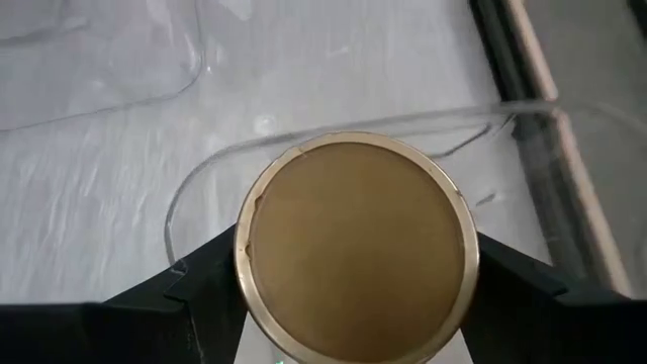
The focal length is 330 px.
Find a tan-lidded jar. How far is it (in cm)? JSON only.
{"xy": [356, 252], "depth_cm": 8.2}
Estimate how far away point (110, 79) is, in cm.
25.8
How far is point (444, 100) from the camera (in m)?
0.24
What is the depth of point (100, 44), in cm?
26.7
